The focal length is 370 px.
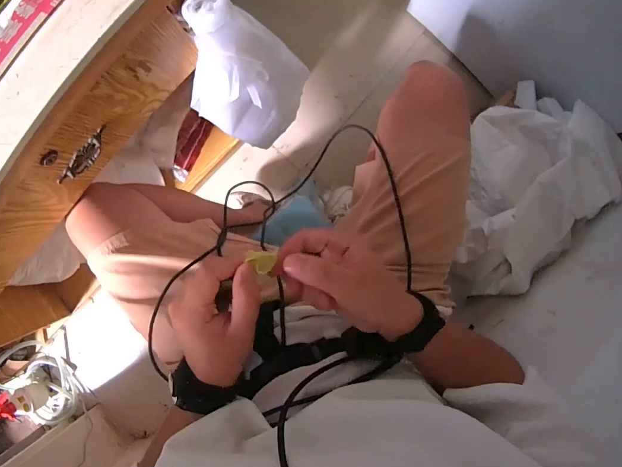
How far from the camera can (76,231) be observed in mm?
493

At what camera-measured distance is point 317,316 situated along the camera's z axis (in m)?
0.450

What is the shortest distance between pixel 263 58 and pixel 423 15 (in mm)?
770

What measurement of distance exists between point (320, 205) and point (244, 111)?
440mm

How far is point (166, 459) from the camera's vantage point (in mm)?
248

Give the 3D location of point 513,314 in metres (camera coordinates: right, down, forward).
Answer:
(0.423, 0.161, 0.643)

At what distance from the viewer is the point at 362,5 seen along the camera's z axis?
1.048m

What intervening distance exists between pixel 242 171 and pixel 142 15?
0.794 metres

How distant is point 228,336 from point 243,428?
98mm

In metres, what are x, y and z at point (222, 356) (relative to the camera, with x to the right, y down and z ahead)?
(-0.068, 0.103, 0.285)

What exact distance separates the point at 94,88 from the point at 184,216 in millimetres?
293

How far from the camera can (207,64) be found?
41.7cm

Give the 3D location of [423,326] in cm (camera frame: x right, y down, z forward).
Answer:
(10.8, 8.4, 32.0)

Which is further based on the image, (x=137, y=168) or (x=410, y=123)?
(x=137, y=168)

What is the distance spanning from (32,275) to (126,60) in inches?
31.77

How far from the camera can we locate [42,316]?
2.844ft

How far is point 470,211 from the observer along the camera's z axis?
2.248ft

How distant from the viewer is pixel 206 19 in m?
0.338

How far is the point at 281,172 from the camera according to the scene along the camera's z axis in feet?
3.482
